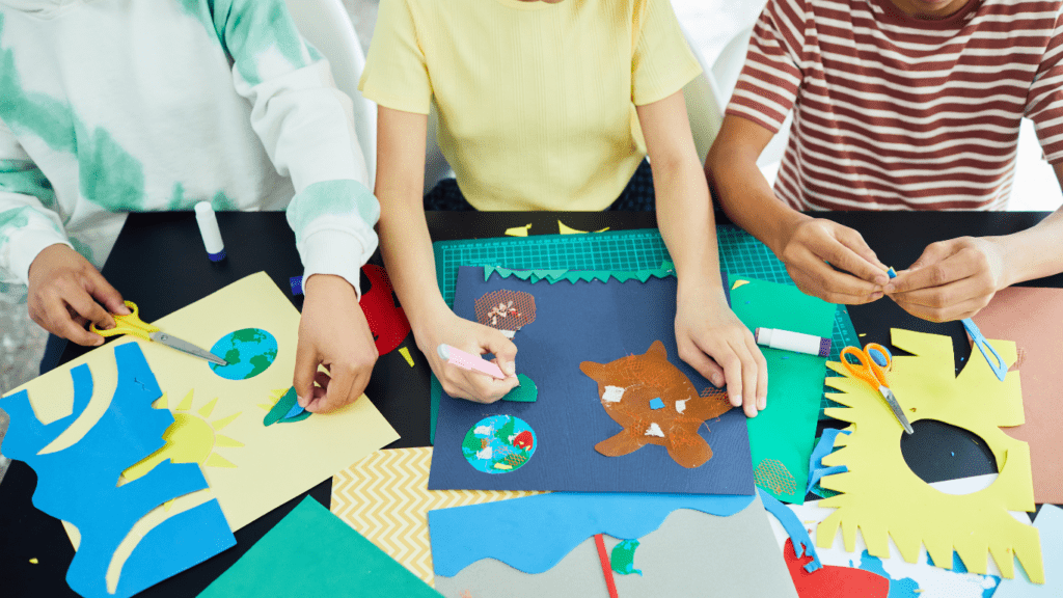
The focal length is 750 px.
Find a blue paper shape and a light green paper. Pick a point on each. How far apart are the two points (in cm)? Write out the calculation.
Blue paper shape: pixel (578, 398), depth ~ 69.3 cm
Light green paper: pixel (786, 383), depth ~ 70.2 cm
Gap across the image ~ 19.4 cm
Depth gap = 70.2 - 69.3 = 0.9 cm
Straight-line distance = sqrt(gap across the image**2 + depth gap**2) = sqrt(19.4**2 + 0.9**2) = 19.4 cm
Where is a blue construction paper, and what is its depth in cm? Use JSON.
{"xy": [552, 524], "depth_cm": 61.0}
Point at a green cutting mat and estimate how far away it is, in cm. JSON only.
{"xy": [621, 257], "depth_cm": 84.3}
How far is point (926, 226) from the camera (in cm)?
85.0
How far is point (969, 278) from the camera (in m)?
0.714
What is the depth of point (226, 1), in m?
0.850
